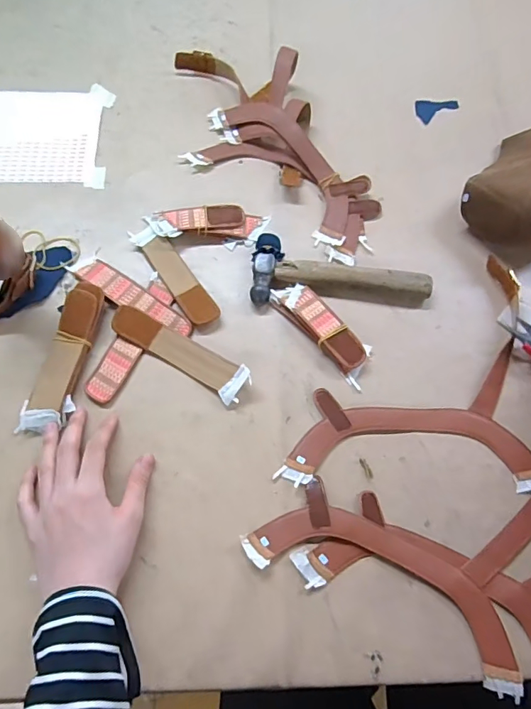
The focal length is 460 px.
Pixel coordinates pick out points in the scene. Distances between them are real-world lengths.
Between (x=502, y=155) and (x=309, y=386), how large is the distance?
14.79 inches

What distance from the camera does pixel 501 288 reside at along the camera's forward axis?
494 mm

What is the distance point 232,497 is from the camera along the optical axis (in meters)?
0.415

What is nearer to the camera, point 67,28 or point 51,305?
point 51,305

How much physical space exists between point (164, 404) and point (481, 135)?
50.7 cm

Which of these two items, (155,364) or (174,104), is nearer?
(155,364)

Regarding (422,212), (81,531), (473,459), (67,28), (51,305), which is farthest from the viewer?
(67,28)

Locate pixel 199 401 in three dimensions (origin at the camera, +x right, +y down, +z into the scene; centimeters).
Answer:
(-6.5, 4.5, 44.9)

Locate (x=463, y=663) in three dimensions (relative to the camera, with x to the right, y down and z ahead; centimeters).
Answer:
(15.6, 24.4, 36.6)

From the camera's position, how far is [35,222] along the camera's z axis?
20.17 inches

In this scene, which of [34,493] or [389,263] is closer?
[34,493]

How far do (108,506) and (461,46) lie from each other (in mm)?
744

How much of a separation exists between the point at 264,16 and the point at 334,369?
53.6cm

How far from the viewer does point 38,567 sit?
373 mm

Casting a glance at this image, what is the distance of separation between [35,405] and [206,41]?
1.777 ft

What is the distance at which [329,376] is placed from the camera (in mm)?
455

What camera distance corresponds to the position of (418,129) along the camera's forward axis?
0.586 m

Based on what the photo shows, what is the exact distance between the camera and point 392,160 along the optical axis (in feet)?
1.848

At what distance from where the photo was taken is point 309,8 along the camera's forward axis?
0.651m

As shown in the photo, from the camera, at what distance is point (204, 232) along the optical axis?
0.506 meters

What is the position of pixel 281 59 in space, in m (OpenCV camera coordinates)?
(0.019, -0.350, 0.548)

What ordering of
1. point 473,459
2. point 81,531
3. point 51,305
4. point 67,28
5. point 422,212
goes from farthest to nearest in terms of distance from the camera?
point 67,28 → point 422,212 → point 51,305 → point 473,459 → point 81,531

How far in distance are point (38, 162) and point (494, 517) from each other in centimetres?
61.6
